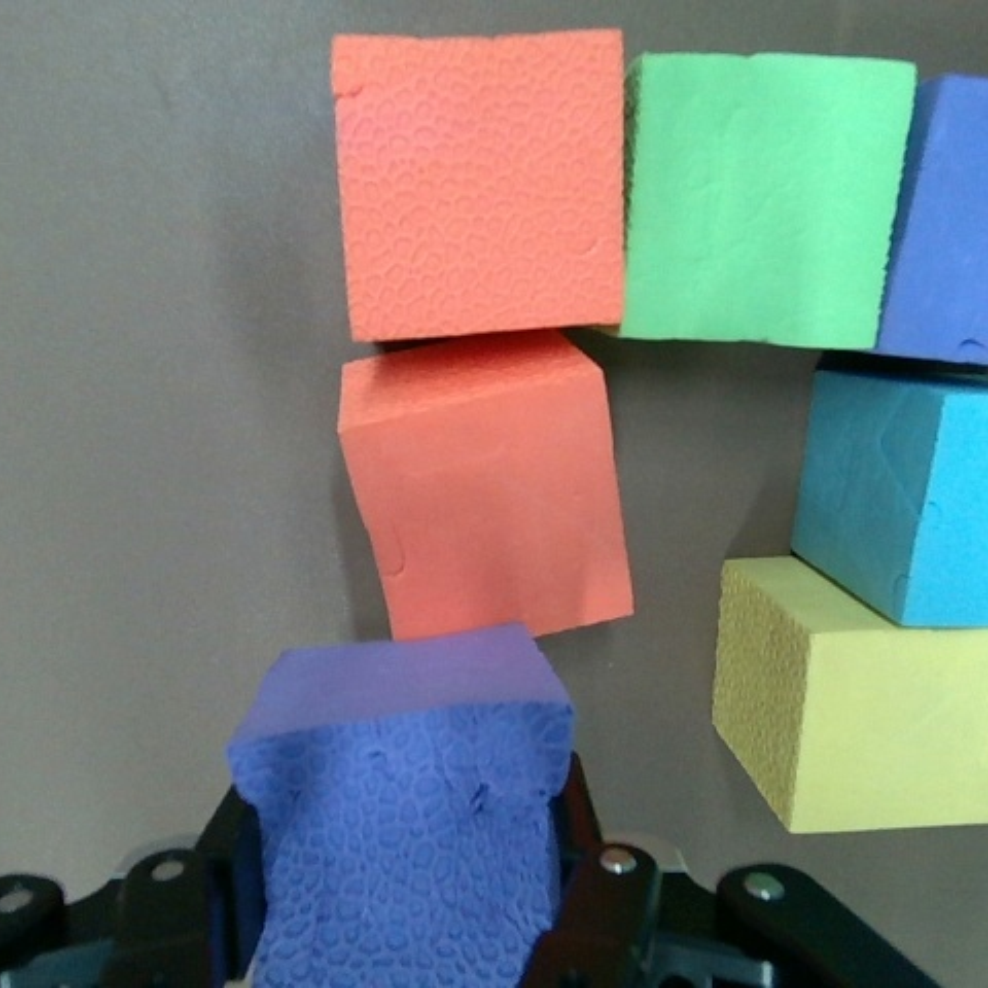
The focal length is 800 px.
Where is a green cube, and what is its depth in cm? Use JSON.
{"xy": [764, 159], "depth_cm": 16.8}
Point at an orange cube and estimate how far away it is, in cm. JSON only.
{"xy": [476, 441], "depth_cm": 17.6}
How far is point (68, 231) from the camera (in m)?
0.216
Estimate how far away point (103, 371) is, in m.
0.226
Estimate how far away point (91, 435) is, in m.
0.230
